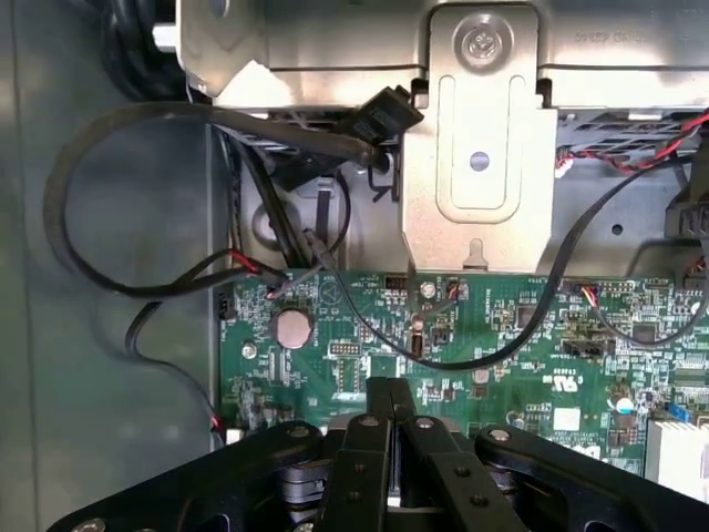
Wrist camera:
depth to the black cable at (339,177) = 0.240m
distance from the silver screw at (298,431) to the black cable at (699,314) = 0.220m
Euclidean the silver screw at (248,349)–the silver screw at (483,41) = 0.182m
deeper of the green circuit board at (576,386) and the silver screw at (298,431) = the green circuit board
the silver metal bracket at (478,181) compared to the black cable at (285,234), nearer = the silver metal bracket
